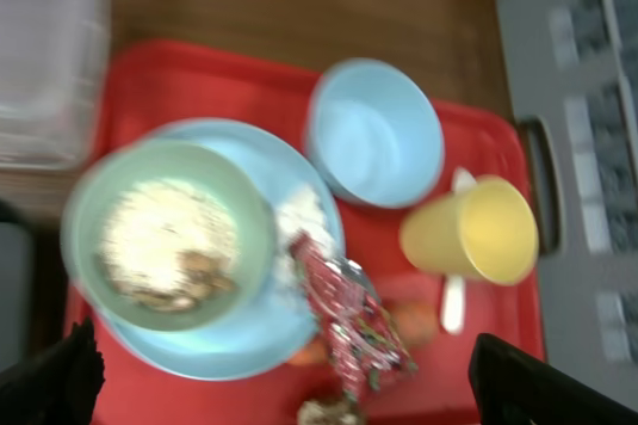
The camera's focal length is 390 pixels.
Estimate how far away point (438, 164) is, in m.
0.316
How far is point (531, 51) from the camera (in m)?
0.411
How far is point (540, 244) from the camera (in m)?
0.404
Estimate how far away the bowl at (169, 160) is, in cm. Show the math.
Physical span ≈ 11.9 cm
Edges: (168, 141), (168, 331)
Span in the image = 331 - 141 = 190 px
Distance from the camera = focal length × physical span / span in the image = 390 × 11.9 / 190 = 24.4 cm
